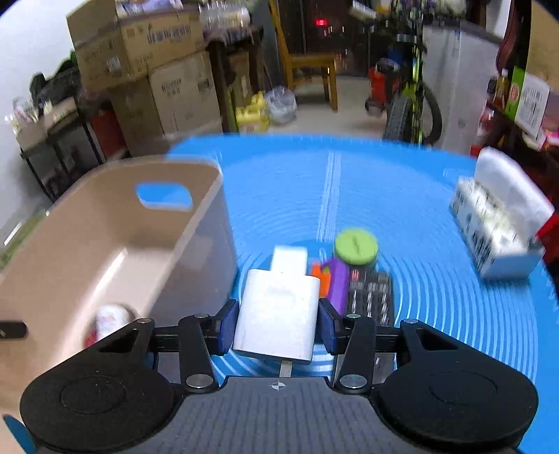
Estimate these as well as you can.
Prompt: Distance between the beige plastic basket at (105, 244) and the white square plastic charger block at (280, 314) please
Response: My estimate is 28.4 centimeters.

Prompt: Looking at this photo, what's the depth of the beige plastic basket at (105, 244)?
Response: Around 29.2 centimeters.

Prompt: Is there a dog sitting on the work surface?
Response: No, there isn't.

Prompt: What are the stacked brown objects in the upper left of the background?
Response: Cardboard boxes

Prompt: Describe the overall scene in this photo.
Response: A black gripper holds a white, rounded square object above a bright blue work surface. A beige container stands on the left, and a cluster of small colourful items sits behind the held object. The background is a cluttered room with cardboard boxes and a wooden chair.

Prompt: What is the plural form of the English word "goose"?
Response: The plural of "goose" is "geese".

